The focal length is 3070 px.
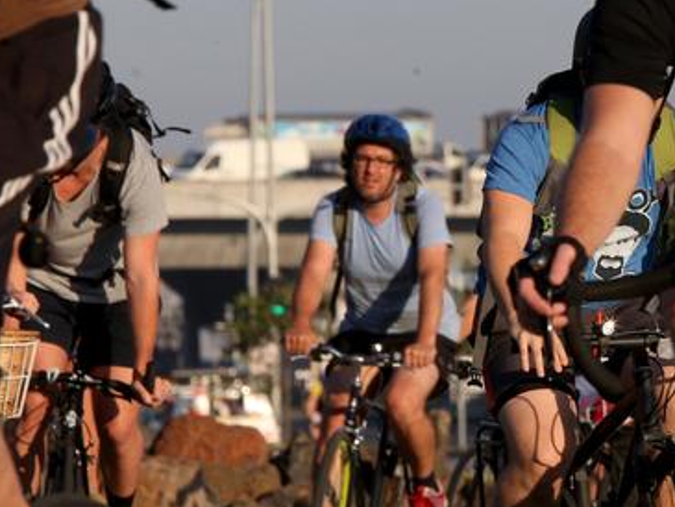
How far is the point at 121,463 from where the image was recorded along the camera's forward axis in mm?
10127

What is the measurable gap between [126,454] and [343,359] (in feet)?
8.12

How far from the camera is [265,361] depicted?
61.3 m

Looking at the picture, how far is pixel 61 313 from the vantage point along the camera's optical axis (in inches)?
387

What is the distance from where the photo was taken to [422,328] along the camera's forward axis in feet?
40.4

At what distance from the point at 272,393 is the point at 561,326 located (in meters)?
52.1

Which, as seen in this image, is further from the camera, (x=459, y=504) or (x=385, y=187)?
(x=459, y=504)

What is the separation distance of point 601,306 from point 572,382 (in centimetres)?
46

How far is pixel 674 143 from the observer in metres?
8.46

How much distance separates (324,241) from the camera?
40.8 feet

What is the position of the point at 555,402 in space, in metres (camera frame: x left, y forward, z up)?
(-0.55, 7.73, -0.38)

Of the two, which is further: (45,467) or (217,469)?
(217,469)

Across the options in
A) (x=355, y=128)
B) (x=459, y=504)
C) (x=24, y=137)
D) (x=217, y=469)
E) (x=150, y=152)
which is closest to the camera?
(x=24, y=137)

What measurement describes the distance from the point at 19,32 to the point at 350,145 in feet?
24.8

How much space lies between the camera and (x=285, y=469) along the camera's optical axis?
72.2 feet

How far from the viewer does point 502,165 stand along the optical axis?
8.28m

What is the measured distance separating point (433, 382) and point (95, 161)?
3.48 meters

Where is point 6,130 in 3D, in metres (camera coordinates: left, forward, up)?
(0.49, 4.52, 0.18)

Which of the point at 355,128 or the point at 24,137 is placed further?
the point at 355,128

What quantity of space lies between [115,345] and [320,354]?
2.58 m

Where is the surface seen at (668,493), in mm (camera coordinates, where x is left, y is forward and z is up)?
(-749, 6943, -542)

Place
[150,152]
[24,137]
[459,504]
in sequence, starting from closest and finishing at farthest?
[24,137] → [150,152] → [459,504]

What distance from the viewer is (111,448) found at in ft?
33.1
